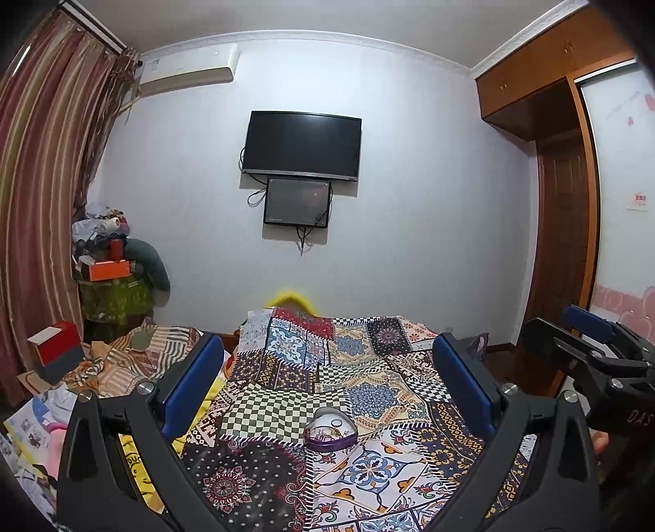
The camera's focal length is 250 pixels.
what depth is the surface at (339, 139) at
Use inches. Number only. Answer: 57.6
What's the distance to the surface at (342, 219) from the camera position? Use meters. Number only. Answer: 1.598
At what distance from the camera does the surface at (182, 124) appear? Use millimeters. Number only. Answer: 1392
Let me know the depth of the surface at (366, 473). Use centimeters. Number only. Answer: 27.9
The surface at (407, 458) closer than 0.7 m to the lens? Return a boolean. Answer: true
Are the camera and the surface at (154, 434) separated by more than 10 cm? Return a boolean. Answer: false
